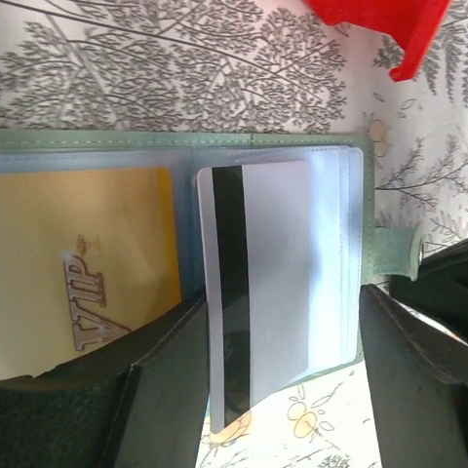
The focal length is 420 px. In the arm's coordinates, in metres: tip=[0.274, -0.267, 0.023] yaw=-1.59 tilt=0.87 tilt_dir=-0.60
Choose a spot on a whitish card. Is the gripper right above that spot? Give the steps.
Whitish card: at (272, 263)
Where the gripper would land: (281, 286)
Offset right in the picture ≈ -0.004 m
Offset up in the picture ≈ 0.009 m
Picture right, in the arm's axes = (cos(yaw), sin(yaw)) = (cos(-1.59), sin(-1.59)) = (-0.019, -1.000)
Picture up, in the arm's axes = (-sin(yaw), cos(yaw)) = (1.000, -0.019)
Move = offset right * picture right + offset up * picture up = -0.004 * (-0.019, -1.000) + 0.009 * (1.000, -0.019) = (0.009, 0.004) m
Target = tip + move = (0.274, -0.267) + (0.009, 0.004) = (0.283, -0.263) m
Length of the move = sqrt(0.009^2 + 0.004^2) = 0.010 m
Lined up (within 0.02 m)? 0.010 < 0.02, so yes
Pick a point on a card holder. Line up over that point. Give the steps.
Card holder: at (76, 141)
Where the gripper would land: (281, 286)
Offset right in the picture ≈ -0.063 m
Offset up in the picture ≈ 0.050 m
Picture right, in the arm's axes = (cos(yaw), sin(yaw)) = (cos(-1.59), sin(-1.59)) = (-0.019, -1.000)
Picture up, in the arm's axes = (-sin(yaw), cos(yaw)) = (1.000, -0.019)
Move = offset right * picture right + offset up * picture up = -0.063 * (-0.019, -1.000) + 0.050 * (1.000, -0.019) = (0.051, 0.062) m
Target = tip + move = (0.274, -0.267) + (0.051, 0.062) = (0.325, -0.205) m
Length of the move = sqrt(0.051^2 + 0.062^2) = 0.080 m
Lined up to begin with (within 0.02 m)? 0.080 >= 0.02, so no
